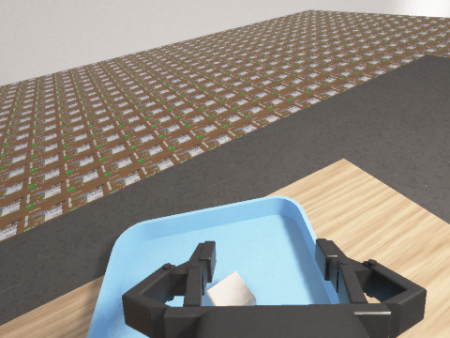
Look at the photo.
[request] Relative to the gripper, is the tray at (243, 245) on the left?
[reply] yes
[request] Relative to the gripper, is the surface at (211, 228) on the left?
[reply] yes
[request] Relative to the gripper, is the cube on the left?
[reply] yes
[request] Relative to the gripper, is the surface at (25, 286) on the left?
[reply] yes
[request] Forward gap along the gripper's axis between gripper tips and the tray?
[reply] 4.3 inches
[request] How far ahead of the fingertips, in the direction they point, is the cube?
[reply] 1.4 inches
